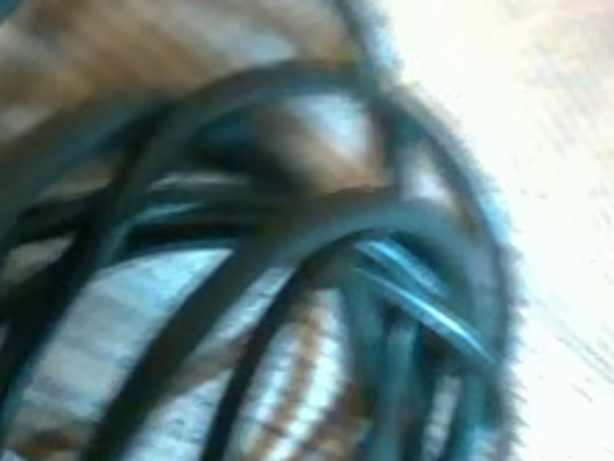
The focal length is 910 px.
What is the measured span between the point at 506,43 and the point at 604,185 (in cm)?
4.1

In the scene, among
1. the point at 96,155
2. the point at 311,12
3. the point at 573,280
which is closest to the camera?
the point at 96,155

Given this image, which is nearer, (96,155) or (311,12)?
(96,155)

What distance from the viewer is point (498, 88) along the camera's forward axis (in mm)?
131

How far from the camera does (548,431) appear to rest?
0.592 feet

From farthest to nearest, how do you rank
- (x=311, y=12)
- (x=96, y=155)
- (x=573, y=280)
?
(x=573, y=280) > (x=311, y=12) > (x=96, y=155)

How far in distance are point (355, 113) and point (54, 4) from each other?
0.041 metres

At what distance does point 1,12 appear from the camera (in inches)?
3.22

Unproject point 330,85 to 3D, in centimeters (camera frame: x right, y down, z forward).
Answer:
(0.2, -1.6, 10.6)

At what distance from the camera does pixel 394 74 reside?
11.7 centimetres

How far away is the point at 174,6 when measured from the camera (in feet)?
0.310

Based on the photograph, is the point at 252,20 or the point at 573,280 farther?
the point at 573,280

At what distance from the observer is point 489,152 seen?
13.5 centimetres

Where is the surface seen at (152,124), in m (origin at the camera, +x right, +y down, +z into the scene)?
(-0.016, -0.010, 0.092)

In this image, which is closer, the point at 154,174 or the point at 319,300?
the point at 154,174

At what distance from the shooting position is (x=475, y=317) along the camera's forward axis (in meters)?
0.123

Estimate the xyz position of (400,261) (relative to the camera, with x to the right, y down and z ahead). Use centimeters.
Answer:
(1.1, 0.4, 11.3)

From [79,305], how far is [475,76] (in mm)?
62

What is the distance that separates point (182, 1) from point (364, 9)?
25mm

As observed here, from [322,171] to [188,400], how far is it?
0.111 feet

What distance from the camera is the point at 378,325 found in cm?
12.1

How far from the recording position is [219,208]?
3.90 inches

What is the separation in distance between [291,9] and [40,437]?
57 millimetres
